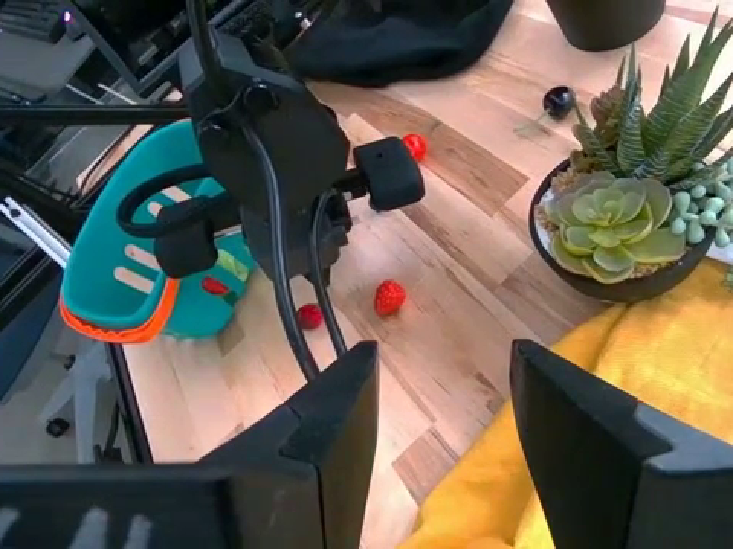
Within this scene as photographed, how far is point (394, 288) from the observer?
384 mm

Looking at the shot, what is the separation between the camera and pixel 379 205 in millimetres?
293

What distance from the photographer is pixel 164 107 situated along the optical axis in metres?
0.662

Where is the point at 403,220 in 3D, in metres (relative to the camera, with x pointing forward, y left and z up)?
(0.430, -0.034, 0.047)

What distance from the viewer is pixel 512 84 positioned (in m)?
0.439

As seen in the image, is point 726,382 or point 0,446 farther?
point 0,446

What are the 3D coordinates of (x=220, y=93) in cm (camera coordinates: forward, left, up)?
(21.4, 6.1, 7.7)

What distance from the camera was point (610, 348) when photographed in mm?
279

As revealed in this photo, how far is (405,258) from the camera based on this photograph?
41.1cm

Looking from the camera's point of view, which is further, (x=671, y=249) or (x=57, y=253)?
(x=57, y=253)

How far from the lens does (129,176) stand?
534mm

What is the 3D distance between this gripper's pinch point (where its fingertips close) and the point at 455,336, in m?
0.253

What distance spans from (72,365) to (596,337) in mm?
1991

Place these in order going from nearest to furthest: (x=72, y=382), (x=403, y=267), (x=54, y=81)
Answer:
1. (x=403, y=267)
2. (x=54, y=81)
3. (x=72, y=382)

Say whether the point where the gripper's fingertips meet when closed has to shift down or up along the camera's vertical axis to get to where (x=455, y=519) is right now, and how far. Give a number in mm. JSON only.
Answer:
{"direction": "down", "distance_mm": 125}

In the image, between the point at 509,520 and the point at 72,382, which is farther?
the point at 72,382

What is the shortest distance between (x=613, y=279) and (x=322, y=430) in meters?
0.218

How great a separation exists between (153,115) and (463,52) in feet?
1.350

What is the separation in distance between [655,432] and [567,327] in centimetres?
27.3

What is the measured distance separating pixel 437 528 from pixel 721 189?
242 millimetres

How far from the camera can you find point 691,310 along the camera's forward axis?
0.270 metres

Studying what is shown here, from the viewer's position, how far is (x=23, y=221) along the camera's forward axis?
0.639 m

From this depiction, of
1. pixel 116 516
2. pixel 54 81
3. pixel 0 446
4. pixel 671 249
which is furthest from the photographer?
pixel 0 446

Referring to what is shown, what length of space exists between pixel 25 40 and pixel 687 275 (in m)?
1.417

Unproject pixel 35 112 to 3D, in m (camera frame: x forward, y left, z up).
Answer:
(0.596, 0.380, 0.188)

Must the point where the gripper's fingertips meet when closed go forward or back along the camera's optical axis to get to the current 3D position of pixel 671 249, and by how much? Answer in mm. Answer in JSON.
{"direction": "forward", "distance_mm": 130}

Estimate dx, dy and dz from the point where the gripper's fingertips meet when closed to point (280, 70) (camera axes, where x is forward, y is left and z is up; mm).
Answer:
(122, 58, 113)
